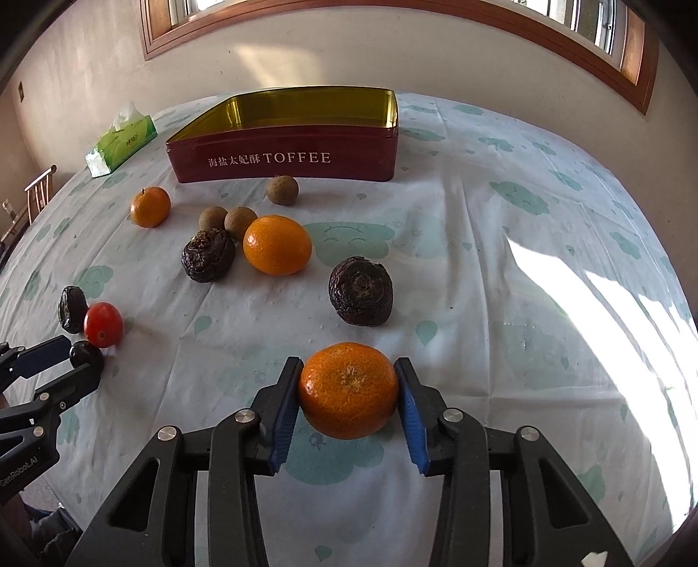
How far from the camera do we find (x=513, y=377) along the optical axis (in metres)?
0.121

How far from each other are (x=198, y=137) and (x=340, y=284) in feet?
0.641

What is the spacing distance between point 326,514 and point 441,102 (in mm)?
605

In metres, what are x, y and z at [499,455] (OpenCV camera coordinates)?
(0.046, 0.048, 0.061)

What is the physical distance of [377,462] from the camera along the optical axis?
0.334ft

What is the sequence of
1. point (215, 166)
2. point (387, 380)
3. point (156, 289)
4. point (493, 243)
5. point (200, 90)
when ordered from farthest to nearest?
point (200, 90) → point (215, 166) → point (493, 243) → point (156, 289) → point (387, 380)

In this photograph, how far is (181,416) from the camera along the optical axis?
4.33 inches

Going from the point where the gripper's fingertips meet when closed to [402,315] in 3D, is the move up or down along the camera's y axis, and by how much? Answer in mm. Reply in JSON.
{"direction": "up", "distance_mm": 26}

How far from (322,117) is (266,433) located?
37.6 cm

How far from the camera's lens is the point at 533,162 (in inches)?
10.83

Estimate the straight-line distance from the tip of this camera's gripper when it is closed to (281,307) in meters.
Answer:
0.052

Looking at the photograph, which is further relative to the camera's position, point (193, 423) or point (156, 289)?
point (156, 289)

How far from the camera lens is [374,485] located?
96mm

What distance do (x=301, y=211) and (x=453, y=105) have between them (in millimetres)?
443

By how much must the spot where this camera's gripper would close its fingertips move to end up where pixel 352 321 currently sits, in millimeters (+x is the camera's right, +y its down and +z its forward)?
(1, -24, 5)

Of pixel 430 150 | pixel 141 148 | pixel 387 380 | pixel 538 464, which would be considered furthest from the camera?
pixel 141 148

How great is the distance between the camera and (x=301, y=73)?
1.685ft

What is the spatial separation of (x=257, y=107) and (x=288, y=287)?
319 mm

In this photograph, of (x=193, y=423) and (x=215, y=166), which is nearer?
(x=193, y=423)

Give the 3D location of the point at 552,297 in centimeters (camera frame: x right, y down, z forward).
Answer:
(14.7, 0.1, 15.1)

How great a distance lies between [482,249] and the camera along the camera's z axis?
173 millimetres

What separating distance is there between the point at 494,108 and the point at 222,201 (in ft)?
2.160

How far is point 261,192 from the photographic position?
0.687ft

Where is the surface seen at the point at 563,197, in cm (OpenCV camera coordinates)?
(26.3, -12.0, 23.2)

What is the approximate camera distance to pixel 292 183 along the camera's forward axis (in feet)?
0.609

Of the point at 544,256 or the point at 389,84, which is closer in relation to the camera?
the point at 544,256

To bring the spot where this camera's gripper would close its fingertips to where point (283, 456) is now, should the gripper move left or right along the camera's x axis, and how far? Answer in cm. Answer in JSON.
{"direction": "left", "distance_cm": 2.1}
